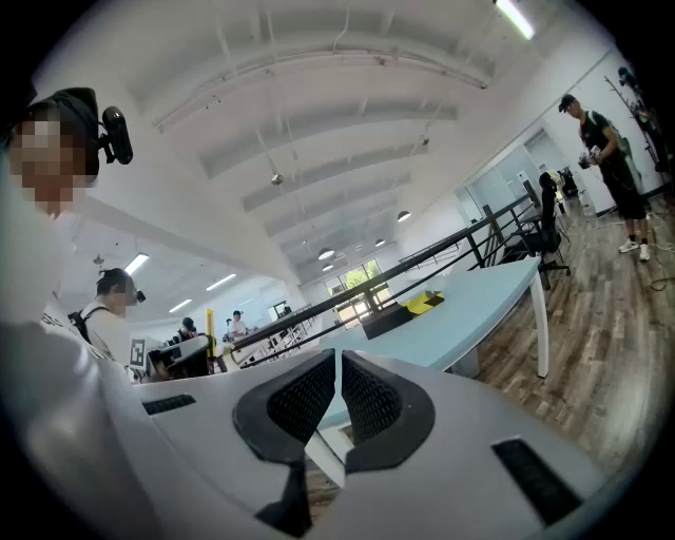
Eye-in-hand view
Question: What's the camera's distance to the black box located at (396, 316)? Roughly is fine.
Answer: About 75 cm.

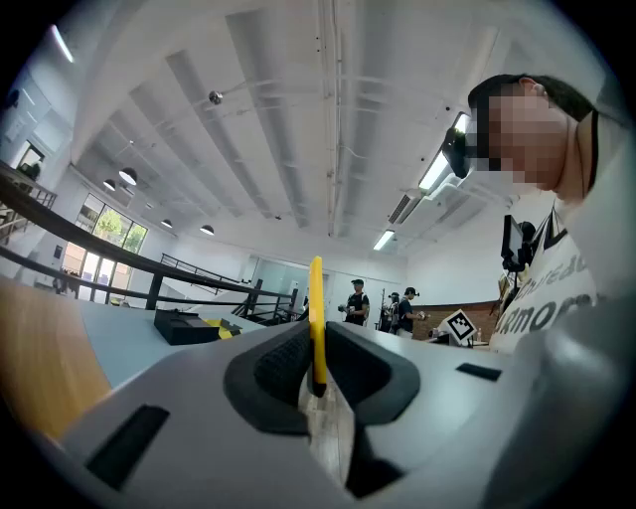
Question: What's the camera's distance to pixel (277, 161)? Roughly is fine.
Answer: About 285 cm.

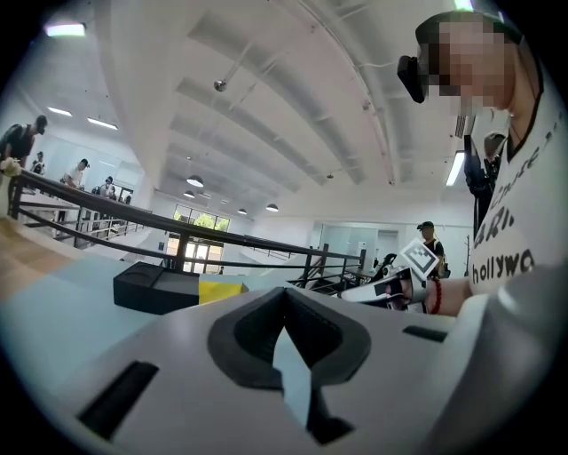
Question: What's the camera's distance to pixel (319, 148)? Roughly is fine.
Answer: About 342 cm.

